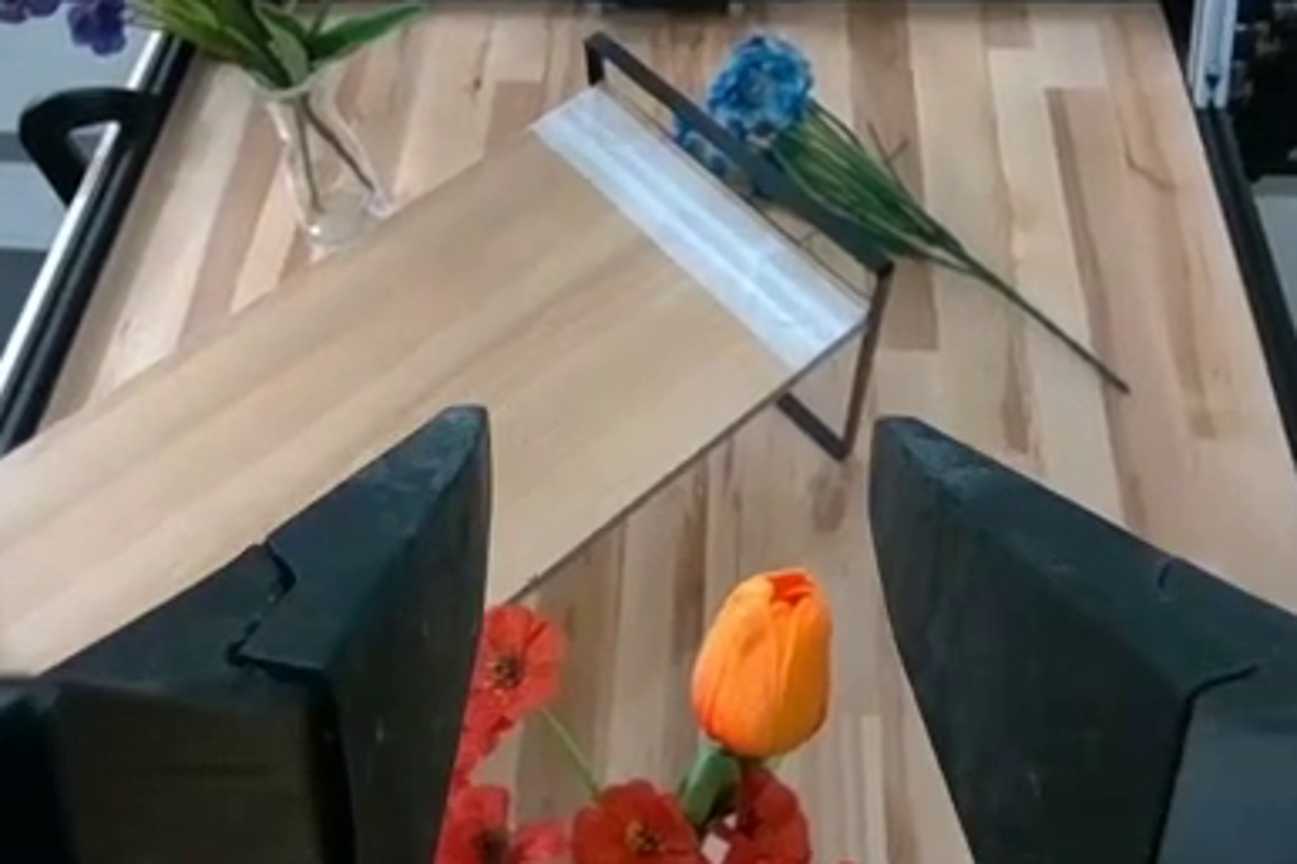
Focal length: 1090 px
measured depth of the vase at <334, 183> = 0.749 meters
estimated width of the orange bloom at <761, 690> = 0.032 meters
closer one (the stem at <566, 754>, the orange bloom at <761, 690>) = The orange bloom
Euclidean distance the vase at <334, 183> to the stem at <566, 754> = 0.406 meters
